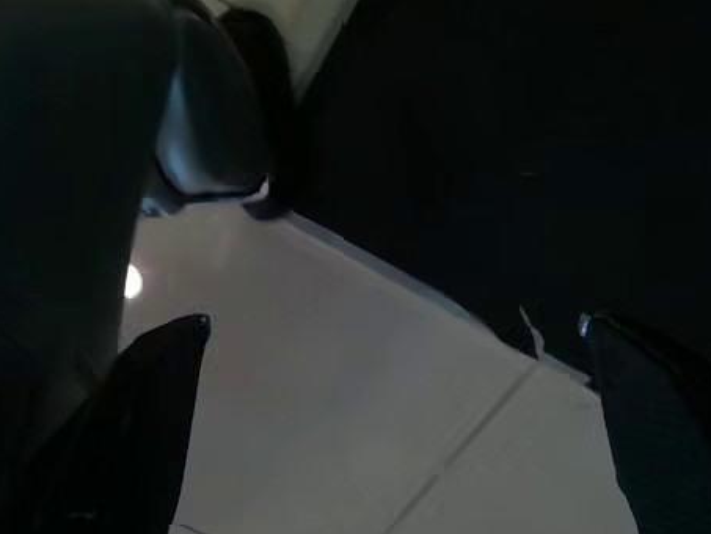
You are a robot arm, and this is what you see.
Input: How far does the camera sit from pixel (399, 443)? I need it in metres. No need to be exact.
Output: I'd estimate 0.75 m.
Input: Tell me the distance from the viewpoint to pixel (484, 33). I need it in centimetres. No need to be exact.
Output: Close to 59 cm.
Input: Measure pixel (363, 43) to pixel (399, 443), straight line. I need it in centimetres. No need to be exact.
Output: approx 45 cm
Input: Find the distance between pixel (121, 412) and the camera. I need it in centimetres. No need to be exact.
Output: Depth: 8 cm.
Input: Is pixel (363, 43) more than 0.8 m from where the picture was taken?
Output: no
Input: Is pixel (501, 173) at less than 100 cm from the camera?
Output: yes
